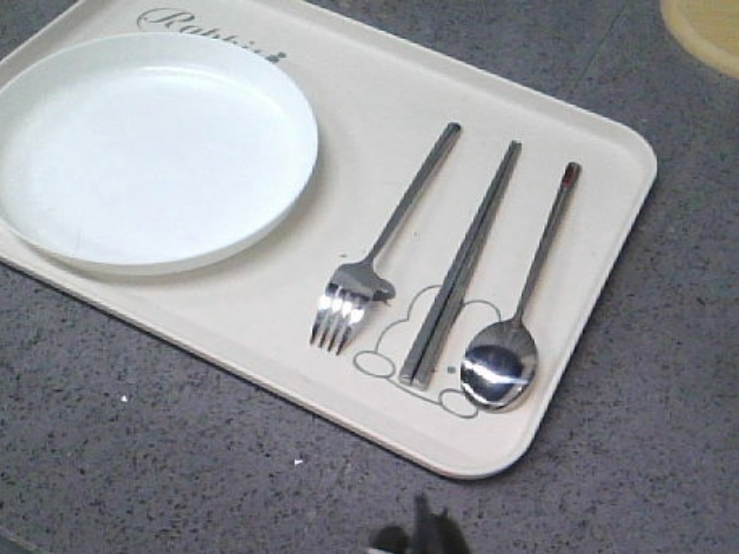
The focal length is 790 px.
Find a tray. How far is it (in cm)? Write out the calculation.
Pixel: (382, 92)
Opposite edges: (8, 56), (583, 324)
Span in the image = √((583 - 8)² + (324 - 56)²) = 634 px
Real span ≈ 37.5 cm
Distance from the camera = focal length · real span / span in the image = 790 · 37.5 / 634 = 46.7 cm
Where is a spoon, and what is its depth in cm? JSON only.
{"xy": [499, 361], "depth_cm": 39.3}
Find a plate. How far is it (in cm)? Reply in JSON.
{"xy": [145, 152], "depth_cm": 45.4}
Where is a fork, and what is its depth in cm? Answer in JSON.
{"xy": [356, 285], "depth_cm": 41.0}
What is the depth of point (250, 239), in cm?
40.9
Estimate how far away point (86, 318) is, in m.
0.397
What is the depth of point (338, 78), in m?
0.505
